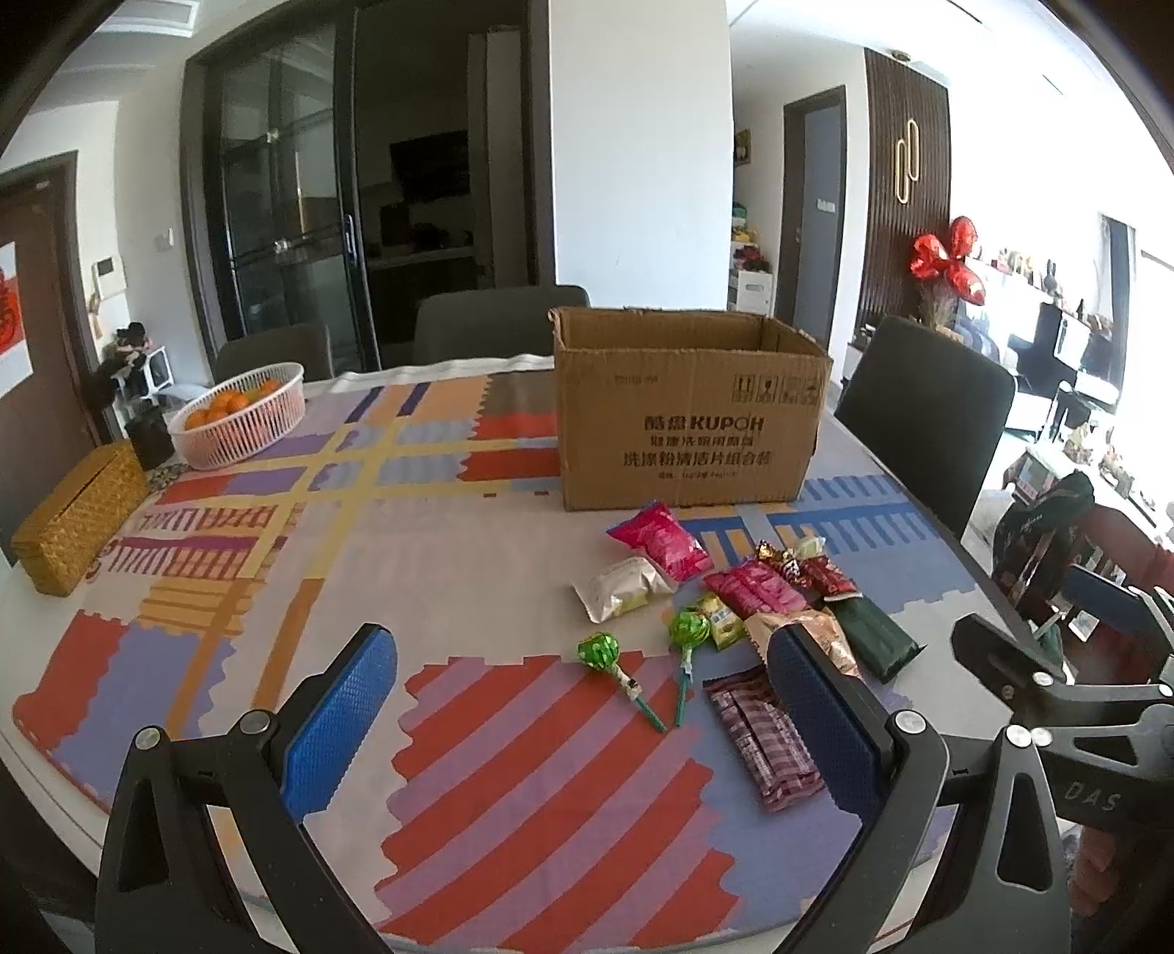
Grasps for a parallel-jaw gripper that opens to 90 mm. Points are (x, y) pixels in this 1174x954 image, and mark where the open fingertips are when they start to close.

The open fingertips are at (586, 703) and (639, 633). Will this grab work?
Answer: Yes

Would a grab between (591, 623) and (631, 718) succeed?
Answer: No

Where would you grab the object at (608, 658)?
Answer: [[597, 689], [631, 645]]

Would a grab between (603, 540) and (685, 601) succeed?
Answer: Yes

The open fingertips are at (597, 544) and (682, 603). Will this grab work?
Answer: Yes

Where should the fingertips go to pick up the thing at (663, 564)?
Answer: [[595, 543], [680, 607]]

